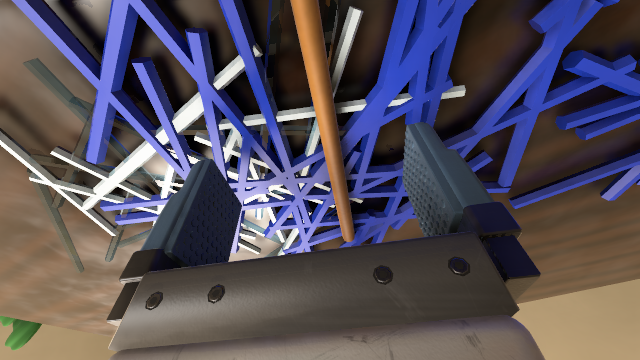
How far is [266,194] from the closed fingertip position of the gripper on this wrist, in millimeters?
56

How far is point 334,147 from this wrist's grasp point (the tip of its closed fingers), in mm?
17

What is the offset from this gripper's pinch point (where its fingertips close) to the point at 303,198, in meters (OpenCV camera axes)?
(-0.008, 0.019, 0.045)

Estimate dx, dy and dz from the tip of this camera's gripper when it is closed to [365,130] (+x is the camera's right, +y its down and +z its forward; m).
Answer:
(0.029, -0.022, 0.005)

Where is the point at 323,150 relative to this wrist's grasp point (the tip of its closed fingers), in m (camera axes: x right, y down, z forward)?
(0.006, -0.012, 0.014)

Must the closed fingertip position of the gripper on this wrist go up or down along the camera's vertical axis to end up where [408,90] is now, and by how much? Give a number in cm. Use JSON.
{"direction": "up", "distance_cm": 4.0}

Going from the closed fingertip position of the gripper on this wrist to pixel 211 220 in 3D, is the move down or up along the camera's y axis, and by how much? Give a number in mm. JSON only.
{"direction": "down", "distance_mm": 24}

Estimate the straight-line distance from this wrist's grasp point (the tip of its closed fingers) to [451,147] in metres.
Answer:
0.085

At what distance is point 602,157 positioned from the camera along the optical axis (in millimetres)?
173

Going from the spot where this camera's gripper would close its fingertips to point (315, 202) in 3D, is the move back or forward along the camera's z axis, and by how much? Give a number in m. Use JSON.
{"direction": "forward", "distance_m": 0.065}

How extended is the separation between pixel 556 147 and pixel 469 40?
0.359ft

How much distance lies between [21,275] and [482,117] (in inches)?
17.70

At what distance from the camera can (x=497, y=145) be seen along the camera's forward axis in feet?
0.533

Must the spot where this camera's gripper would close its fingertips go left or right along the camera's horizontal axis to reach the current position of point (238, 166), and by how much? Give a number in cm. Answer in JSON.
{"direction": "left", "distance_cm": 4.8}

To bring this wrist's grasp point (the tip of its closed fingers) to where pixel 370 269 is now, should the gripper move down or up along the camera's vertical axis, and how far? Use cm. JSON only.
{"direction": "down", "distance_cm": 2.8}

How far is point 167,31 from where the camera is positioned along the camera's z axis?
3.96 inches

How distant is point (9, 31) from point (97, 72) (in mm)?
40

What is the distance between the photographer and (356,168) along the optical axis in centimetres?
15.9

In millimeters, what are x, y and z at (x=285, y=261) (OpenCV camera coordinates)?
(-9, 22, 67)

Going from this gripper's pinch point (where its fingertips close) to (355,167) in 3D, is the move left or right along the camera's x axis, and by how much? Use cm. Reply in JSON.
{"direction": "right", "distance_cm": 2.7}
